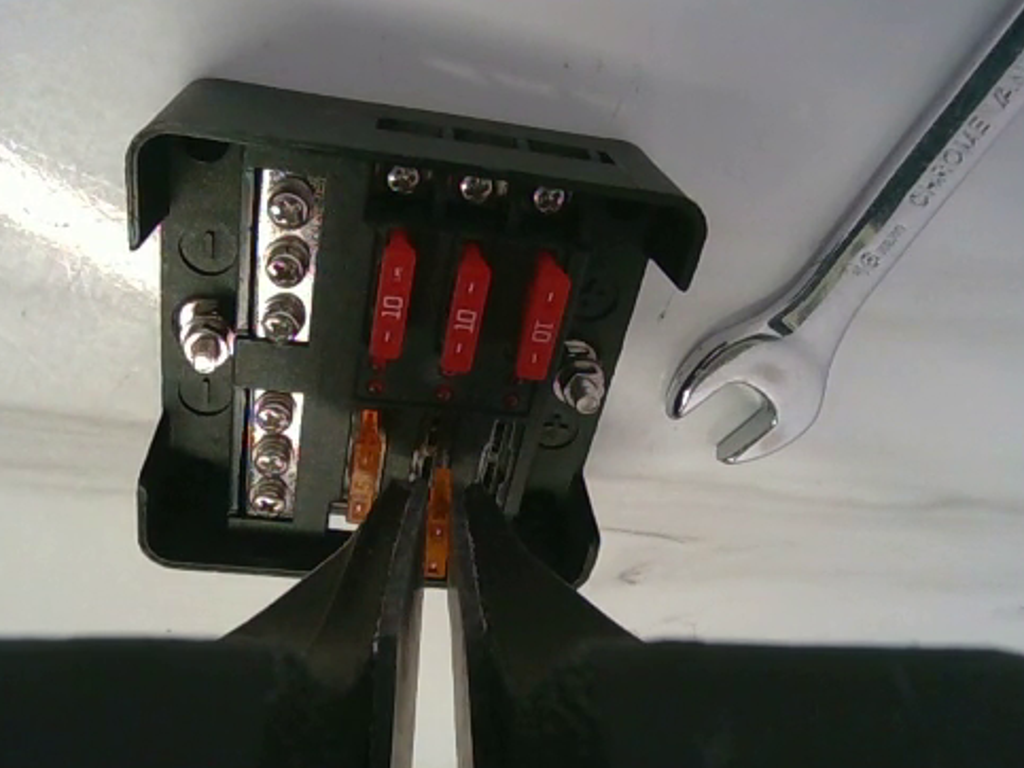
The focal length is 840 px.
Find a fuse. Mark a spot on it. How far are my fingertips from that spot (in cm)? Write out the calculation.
Where the fingertips would meet: at (419, 499), depth ≈ 14.9 cm
Fuse: at (475, 276), depth ≈ 13.3 cm
Forward = object depth - fingertip depth = 13.3 - 14.9 = -1.6 cm
Right of the fingertips ≈ 1.0 cm
Down from the fingertips ≈ -3.7 cm
Total distance = √(forward² + right² + down²) = √((-1.6)² + 1.0² + (-3.7)²) = 4.2 cm
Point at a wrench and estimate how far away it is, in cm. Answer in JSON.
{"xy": [777, 351], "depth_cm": 17.7}
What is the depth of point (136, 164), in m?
0.118
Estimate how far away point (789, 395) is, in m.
0.182
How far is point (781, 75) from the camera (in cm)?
15.1
